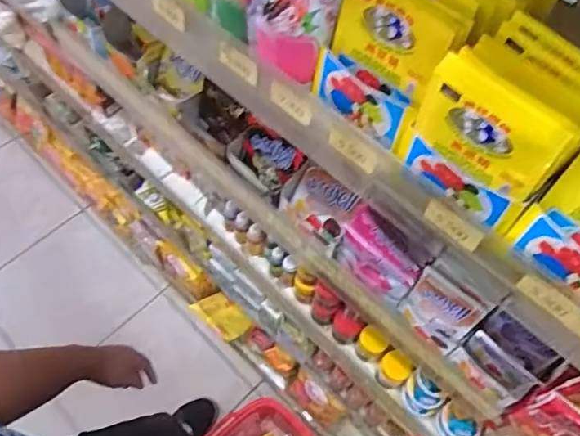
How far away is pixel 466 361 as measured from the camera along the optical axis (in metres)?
0.625

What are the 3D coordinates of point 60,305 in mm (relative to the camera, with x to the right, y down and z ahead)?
(-768, 292, 1820)

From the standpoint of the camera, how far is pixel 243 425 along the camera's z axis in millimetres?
1353

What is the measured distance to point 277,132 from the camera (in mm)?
707

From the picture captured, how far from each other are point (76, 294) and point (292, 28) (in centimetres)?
158.6

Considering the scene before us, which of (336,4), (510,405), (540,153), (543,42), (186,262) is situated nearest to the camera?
(540,153)

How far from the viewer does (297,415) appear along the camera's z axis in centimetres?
138.6

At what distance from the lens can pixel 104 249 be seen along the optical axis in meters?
1.859

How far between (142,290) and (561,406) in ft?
4.802

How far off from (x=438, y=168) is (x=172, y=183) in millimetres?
724

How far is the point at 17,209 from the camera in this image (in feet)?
6.458

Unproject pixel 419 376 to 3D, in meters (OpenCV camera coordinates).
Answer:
(0.191, 0.234, 0.802)

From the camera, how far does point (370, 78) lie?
47.5cm

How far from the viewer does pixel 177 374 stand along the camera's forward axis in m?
1.695

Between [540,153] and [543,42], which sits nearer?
[540,153]

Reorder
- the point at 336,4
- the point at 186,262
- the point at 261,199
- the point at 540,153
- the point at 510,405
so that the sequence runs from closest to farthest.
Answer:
the point at 540,153 < the point at 336,4 < the point at 510,405 < the point at 261,199 < the point at 186,262

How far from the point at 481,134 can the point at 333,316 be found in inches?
21.94

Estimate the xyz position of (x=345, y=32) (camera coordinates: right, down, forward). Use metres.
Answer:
(0.048, -0.160, 0.469)

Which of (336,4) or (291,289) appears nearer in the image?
(336,4)

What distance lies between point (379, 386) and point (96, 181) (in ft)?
3.547

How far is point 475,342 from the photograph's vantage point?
2.059ft

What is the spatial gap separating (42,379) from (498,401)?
1.702 ft

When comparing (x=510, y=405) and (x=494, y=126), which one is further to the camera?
(x=510, y=405)
